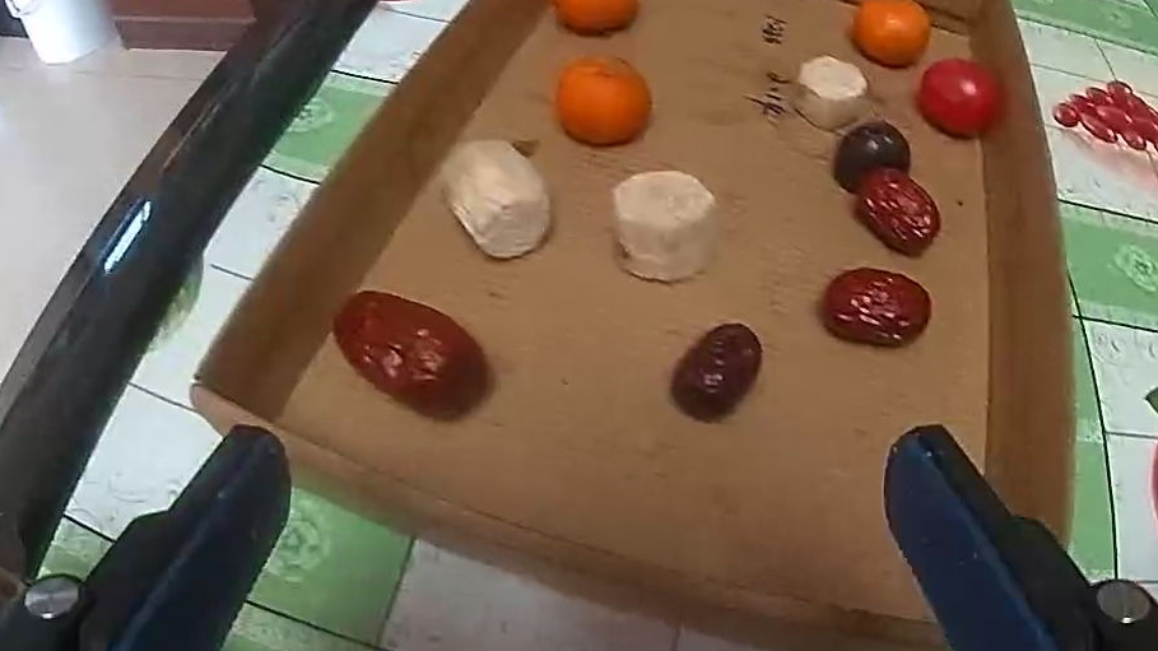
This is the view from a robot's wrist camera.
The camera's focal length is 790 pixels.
1. In the sentence 'the cardboard tray located at <748, 528> is ___ than the orange located at <599, 97>', which word makes the sentence false, smaller or bigger?
smaller
2. Would the claim that the cardboard tray located at <748, 528> is larger than the orange located at <599, 97> be incorrect for the real objects?
no
3. After a horizontal flip of this frame, like a selfie preview, where would the tomato located at <961, 97> appear: right or left?
left
4. Sliding the camera sideways to get the tomato located at <961, 97> out of the shot quickest, which way should it move, left or right?
left
